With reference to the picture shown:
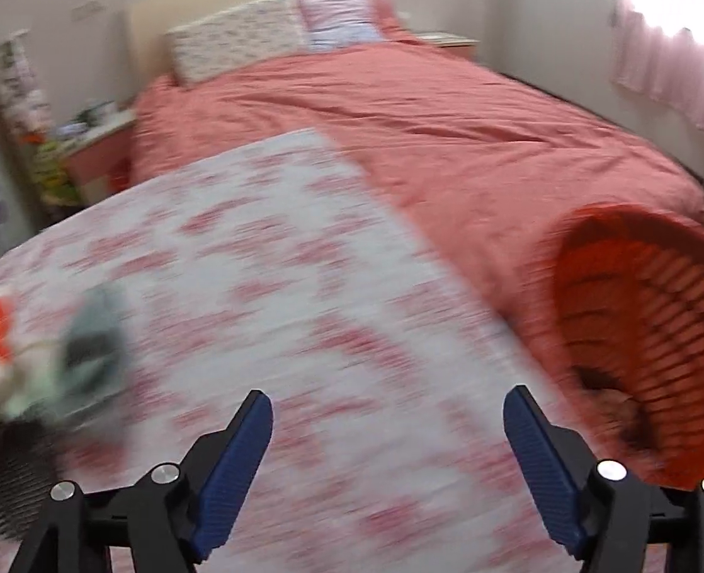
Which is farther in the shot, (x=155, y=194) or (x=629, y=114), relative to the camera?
(x=629, y=114)

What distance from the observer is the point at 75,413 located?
0.159 metres

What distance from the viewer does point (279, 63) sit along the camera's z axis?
5.352ft

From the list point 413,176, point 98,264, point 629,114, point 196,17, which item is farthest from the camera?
point 629,114

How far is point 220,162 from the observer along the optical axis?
0.380m

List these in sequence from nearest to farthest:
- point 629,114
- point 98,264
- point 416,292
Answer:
point 416,292 < point 98,264 < point 629,114

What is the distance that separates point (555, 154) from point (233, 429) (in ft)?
3.241

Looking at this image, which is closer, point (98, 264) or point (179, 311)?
point (179, 311)

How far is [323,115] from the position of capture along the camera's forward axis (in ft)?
3.707

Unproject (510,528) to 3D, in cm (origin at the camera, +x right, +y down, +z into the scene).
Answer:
(6.5, 10.2, 13.0)

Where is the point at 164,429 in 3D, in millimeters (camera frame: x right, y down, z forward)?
(-100, 74, 178)

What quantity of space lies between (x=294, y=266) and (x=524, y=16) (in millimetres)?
3063

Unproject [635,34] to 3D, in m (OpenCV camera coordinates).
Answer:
(1.626, -1.535, 1.477)

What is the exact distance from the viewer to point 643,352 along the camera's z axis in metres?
0.342

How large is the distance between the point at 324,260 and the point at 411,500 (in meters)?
0.160

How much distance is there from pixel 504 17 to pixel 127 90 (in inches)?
105.96

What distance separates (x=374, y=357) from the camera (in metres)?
0.200

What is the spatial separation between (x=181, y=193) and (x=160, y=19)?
6.200ft

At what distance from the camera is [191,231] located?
29.6 cm

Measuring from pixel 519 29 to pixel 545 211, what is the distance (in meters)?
2.578

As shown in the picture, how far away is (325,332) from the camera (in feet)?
0.704

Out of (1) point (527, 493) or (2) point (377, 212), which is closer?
(1) point (527, 493)

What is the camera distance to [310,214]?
295 millimetres
